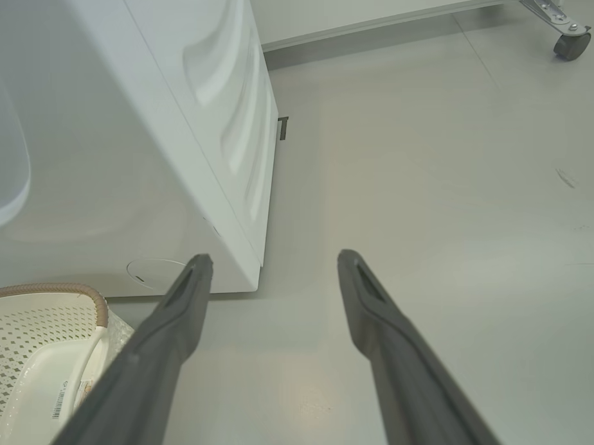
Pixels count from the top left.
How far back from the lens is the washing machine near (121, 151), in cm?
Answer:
Roughly 23.2 cm
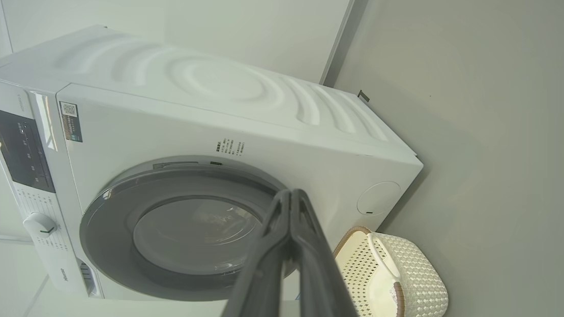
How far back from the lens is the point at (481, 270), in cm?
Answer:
Roughly 40.7 cm
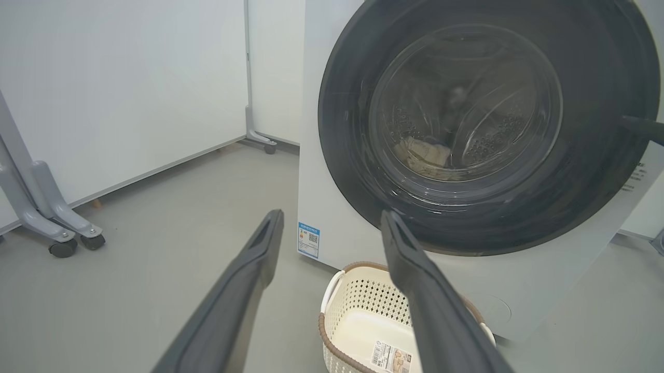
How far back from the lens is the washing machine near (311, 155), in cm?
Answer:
Roughly 57.7 cm
